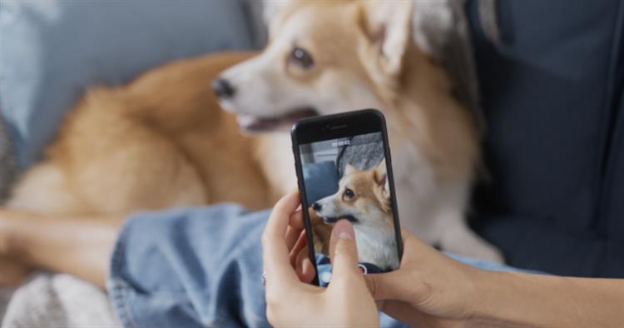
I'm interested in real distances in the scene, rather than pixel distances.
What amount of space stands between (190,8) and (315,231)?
0.90 meters

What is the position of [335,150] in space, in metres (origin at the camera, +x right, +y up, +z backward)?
(0.02, 0.01, -0.53)

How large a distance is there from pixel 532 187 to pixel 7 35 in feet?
3.71

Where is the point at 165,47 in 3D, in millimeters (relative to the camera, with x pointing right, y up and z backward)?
(-361, 287, -1290)

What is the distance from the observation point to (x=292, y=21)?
3.59 feet

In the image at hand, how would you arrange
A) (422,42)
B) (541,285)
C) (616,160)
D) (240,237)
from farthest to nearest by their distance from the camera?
1. (422,42)
2. (616,160)
3. (240,237)
4. (541,285)

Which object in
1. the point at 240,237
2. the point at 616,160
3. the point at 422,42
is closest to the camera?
the point at 240,237

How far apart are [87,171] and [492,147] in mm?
894

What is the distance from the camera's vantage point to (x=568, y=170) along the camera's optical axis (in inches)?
39.2

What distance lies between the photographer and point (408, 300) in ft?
1.79

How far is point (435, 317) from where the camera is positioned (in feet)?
1.95

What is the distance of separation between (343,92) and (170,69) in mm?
478

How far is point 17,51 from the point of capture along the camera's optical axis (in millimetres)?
1106

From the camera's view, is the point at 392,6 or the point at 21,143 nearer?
the point at 392,6

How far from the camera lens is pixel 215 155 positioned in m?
1.32

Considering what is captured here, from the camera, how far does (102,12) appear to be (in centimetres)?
117

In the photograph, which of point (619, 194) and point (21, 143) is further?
point (21, 143)

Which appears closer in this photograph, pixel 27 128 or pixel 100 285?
pixel 100 285

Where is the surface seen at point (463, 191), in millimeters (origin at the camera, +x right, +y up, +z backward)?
(337, -62, -1160)

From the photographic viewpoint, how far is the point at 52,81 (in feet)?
3.73

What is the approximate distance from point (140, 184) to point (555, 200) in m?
0.89

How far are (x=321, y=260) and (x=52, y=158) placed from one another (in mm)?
894

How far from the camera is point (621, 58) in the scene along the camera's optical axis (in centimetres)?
89
